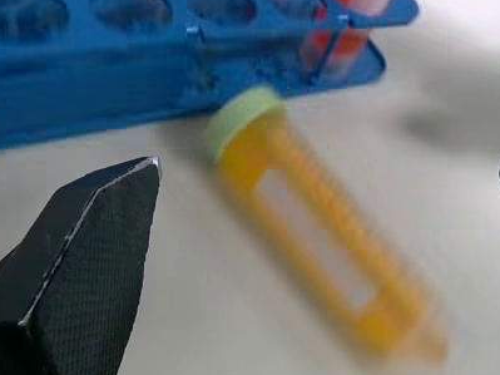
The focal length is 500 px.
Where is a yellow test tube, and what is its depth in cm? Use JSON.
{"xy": [382, 307], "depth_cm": 17.4}
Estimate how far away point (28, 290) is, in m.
0.06
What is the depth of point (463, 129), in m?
0.26
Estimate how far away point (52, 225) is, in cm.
6.8
